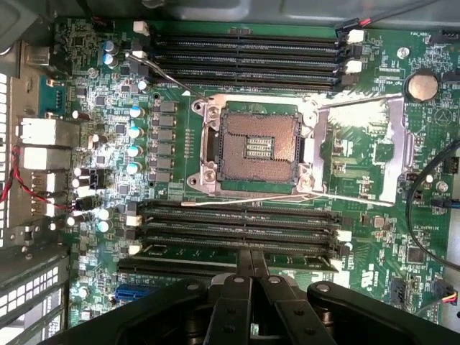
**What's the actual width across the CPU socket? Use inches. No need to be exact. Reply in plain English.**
About 2 in, judging by the image.

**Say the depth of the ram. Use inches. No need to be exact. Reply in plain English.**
Its depth is about 8 in.

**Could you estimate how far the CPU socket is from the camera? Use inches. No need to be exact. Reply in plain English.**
It's 8 in away.

